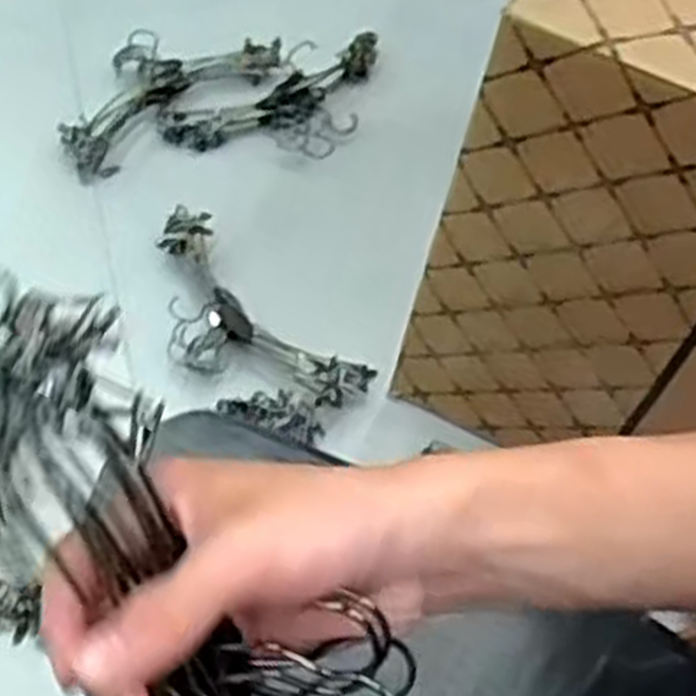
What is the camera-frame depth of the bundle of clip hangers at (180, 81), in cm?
131.9
